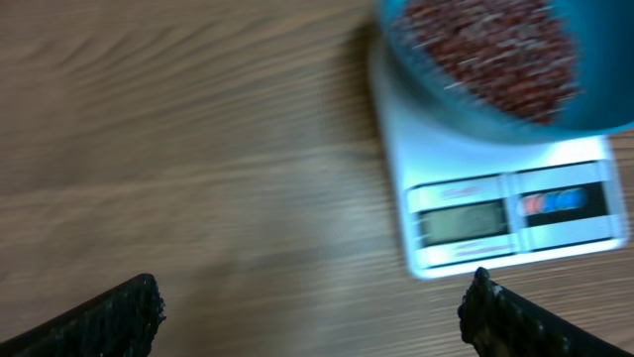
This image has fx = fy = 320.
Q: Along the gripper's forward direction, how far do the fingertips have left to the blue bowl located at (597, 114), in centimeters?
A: 10.4 centimeters forward.
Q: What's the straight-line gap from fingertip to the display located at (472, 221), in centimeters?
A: That's about 16.2 centimeters.
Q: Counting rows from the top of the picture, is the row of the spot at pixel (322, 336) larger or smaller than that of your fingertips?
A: The row number is larger for the spot at pixel (322, 336).
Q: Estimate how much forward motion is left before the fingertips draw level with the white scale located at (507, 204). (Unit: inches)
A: About 4.8 inches.
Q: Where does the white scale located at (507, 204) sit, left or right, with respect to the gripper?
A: Right, no doubt.
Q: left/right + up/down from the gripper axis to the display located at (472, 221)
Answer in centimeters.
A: The in-plane displacement from the gripper axis to the display located at (472, 221) amounts to 10.5 centimeters right and 5.0 centimeters down.
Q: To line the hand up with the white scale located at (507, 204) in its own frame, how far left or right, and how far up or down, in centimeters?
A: The gripper should go 13.1 centimeters right and 4.1 centimeters down.
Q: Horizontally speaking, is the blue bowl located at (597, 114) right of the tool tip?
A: Yes.
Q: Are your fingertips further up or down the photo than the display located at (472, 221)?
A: In the photo, the fingertips appear further down.
